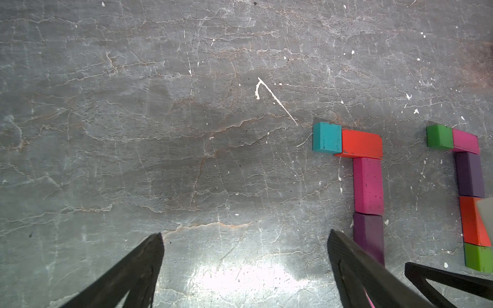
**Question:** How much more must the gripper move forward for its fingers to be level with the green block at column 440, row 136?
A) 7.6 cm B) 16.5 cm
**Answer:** B

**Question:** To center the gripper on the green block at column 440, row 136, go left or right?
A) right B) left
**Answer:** A

